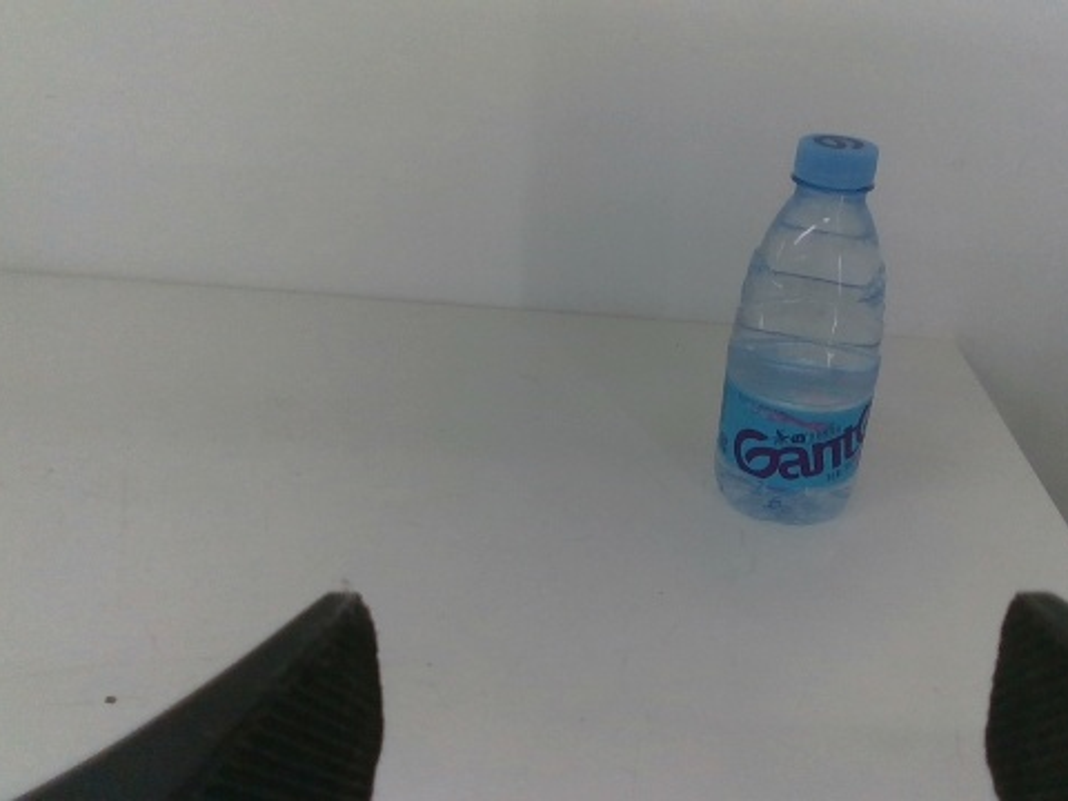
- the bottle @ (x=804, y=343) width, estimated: 0.06 meters
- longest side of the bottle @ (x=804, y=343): 0.16 meters
